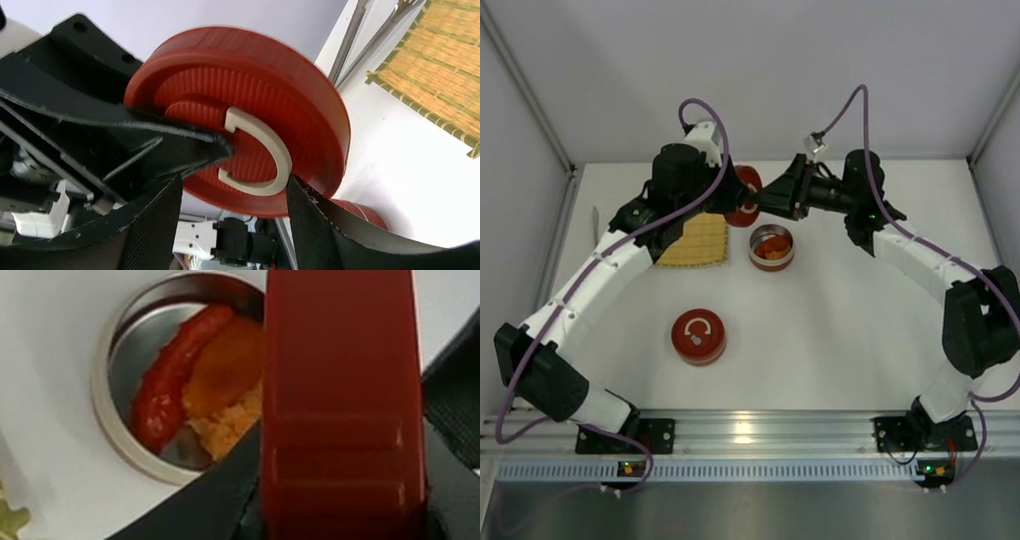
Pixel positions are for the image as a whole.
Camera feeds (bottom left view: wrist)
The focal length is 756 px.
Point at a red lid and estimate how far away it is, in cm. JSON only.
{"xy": [340, 421], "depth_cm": 9.2}
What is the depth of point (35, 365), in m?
0.413
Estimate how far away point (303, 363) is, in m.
0.096
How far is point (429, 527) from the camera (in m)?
0.091
